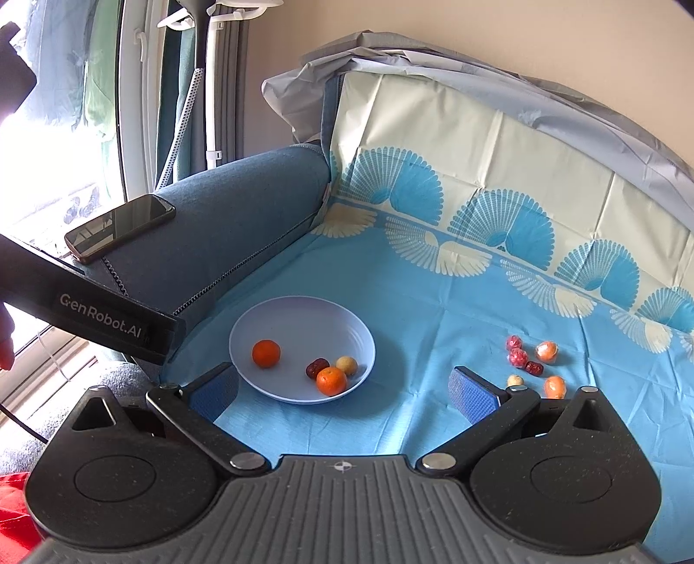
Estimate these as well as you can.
Which lies at the greater depth: the black phone located at x=119, y=226 or the pale lilac plate located at x=276, y=317? -> The pale lilac plate
What is the direct line distance between the surface at x=423, y=227 and the black phone located at x=119, y=226? -> 65.7 cm
Quick one: the surface at x=372, y=265 or the surface at x=240, y=395, which is farther out from the camera? -> The surface at x=372, y=265
Depth to the surface at x=135, y=418, please. -> 7.4 cm
